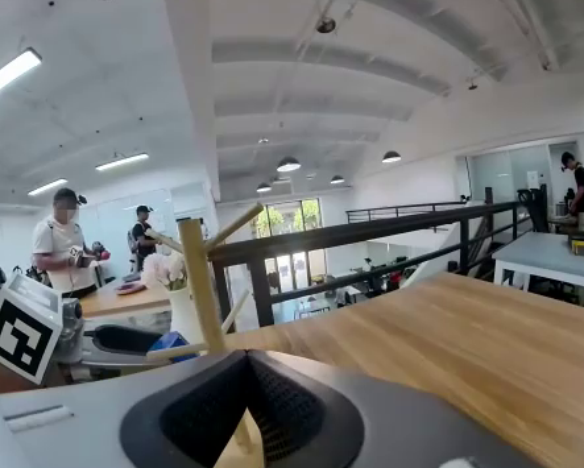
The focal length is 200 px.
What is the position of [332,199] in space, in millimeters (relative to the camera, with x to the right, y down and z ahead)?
(1655, -1372, 8149)

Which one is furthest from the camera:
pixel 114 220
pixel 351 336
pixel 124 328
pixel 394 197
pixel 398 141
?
pixel 394 197

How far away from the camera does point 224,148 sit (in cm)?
498.5

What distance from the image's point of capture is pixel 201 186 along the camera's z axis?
4886 millimetres

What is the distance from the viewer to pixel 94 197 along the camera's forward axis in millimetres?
3661

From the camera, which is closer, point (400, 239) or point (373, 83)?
point (373, 83)

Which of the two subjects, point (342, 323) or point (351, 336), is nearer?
point (351, 336)

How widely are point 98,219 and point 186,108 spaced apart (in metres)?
3.648

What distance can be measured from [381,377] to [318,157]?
7.691m

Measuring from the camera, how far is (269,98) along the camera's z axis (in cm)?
395.6

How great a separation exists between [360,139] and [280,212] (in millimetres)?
3719

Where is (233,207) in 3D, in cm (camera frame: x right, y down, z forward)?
(-205.2, -97.3, 695.6)

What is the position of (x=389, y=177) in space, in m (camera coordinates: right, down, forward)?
(3.314, -1.906, 6.609)

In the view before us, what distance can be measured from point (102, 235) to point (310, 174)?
278.29 inches

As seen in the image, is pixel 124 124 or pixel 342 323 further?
pixel 124 124

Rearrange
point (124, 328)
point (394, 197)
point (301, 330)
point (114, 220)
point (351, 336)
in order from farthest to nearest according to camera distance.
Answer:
point (394, 197) > point (114, 220) > point (301, 330) > point (351, 336) > point (124, 328)

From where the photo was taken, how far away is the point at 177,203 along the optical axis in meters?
4.656

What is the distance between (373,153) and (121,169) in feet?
25.800

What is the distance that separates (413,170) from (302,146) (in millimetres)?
3481

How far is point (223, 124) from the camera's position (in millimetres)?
4260

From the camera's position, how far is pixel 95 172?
3.584 metres

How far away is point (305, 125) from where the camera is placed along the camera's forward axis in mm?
5297

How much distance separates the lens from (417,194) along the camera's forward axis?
5.803 meters
